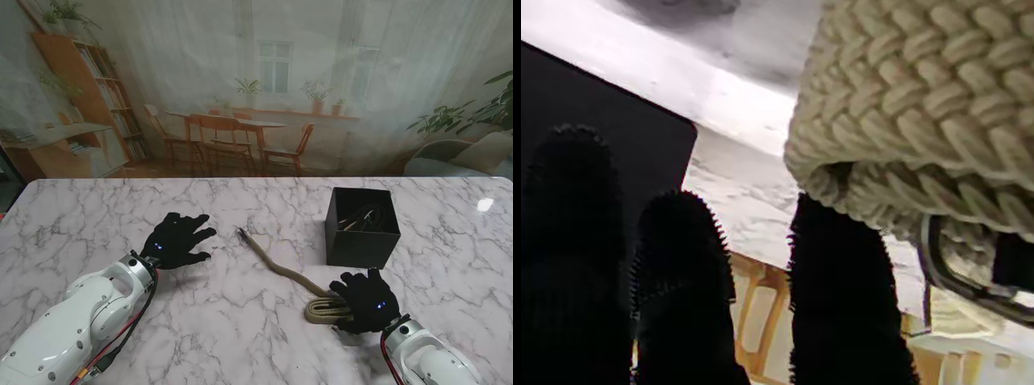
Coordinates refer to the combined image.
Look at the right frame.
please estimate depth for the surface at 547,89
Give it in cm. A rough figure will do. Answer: 19
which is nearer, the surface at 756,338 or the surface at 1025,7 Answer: surface at 1025,7
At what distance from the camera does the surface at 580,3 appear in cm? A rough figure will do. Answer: 15
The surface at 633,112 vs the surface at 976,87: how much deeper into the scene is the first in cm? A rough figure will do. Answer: 13
